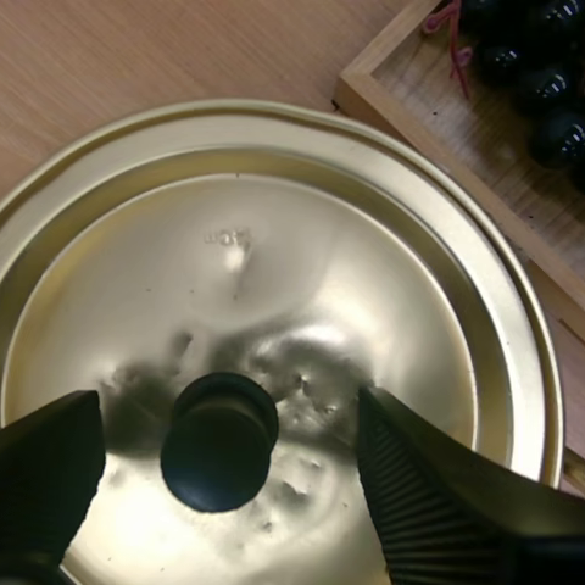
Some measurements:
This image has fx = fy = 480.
Set the gripper width for the small black knob near (219, 441): how wide is it in cm? Just the number.
Answer:
2.4
